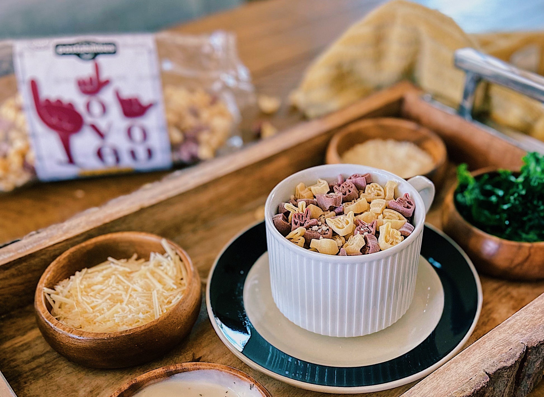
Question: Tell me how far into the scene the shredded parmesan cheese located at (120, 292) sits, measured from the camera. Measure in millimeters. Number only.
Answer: 503

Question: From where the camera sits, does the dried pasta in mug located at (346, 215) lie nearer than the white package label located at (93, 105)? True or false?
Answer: true

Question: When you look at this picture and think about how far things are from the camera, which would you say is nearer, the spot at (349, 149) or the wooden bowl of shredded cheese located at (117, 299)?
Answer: wooden bowl of shredded cheese located at (117, 299)

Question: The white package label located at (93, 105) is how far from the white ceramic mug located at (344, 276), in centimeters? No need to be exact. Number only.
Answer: 30

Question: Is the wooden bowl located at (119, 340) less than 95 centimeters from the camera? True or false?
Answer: true

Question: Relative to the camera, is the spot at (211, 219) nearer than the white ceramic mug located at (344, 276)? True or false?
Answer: false

